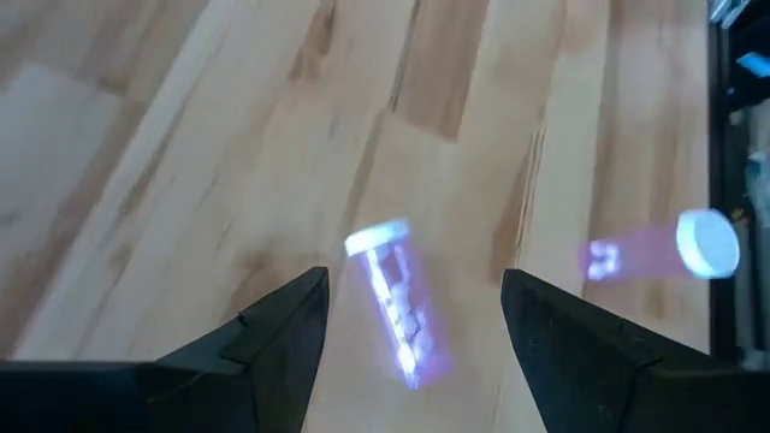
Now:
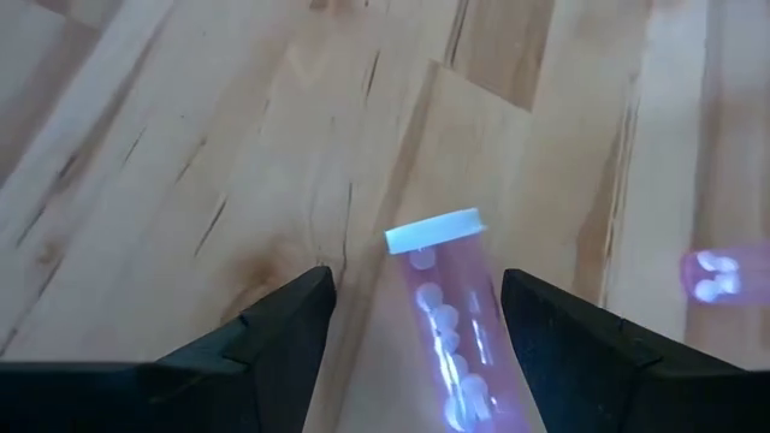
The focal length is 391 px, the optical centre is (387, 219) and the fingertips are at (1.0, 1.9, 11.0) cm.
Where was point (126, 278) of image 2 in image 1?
[171, 270]
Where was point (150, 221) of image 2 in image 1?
[185, 232]
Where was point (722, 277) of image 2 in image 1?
[606, 260]
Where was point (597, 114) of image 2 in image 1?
[510, 139]
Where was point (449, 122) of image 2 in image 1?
[392, 153]
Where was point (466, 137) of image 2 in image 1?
[405, 163]
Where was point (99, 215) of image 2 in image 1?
[152, 228]
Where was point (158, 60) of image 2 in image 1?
[185, 124]
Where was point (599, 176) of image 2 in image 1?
[511, 184]
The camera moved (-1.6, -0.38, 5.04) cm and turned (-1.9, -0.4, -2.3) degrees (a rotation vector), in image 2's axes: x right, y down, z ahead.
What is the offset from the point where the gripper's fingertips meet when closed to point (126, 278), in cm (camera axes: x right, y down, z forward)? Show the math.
Match in image 1: (171, 270)
Lens distortion: small
With the camera's turn undone = (171, 270) rotated by (1.9, 0.4, 2.3) degrees = (174, 248)
Disparity in x = 174 - 126 = 48 px
Pixels from centre = 174 - 387 = -213 px
Depth = (focal length * move right - pixels from centre * move ahead) / disparity = (391 * (-1.6) - (-213) * 5.04) / 48 = (-625.6 - (-1073.52)) / 48 = 447.92 / 48 = 9.3 cm
Right of the camera = (x - centre x) * depth / focal length = (126 - 387) * 9.3 / 391 = -6.2 cm
Down from the camera = (y - centre y) * depth / focal length = (278 - 219) * 9.3 / 391 = 1.4 cm
From the fingertips = (right, down, depth) - fingertips = (-6.2, 1.4, 9.3) - (1.0, 1.9, 11.0) = (-7.2, -0.5, -1.7) cm
Between the fingers? no
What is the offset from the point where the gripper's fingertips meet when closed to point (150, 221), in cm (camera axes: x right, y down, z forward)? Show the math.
Match in image 1: (185, 232)
Lens distortion: small
With the camera's turn undone = (185, 232) rotated by (1.9, 0.4, 2.3) degrees = (188, 211)
Disparity in x = 188 - 150 = 38 px
Pixels from centre = 188 - 387 = -199 px
Depth = (focal length * move right - pixels from centre * move ahead) / disparity = (391 * (-1.6) - (-199) * 5.04) / 38 = (-625.6 - (-1002.96)) / 38 = 377.36 / 38 = 9.9 cm
Right of the camera = (x - centre x) * depth / focal length = (150 - 387) * 9.9 / 391 = -6.0 cm
Down from the camera = (y - centre y) * depth / focal length = (221 - 219) * 9.9 / 391 = 0.1 cm
From the fingertips = (right, down, depth) - fingertips = (-6.0, 0.1, 9.9) - (1.0, 1.9, 11.0) = (-7.0, -1.8, -1.1) cm
Between the fingers? no
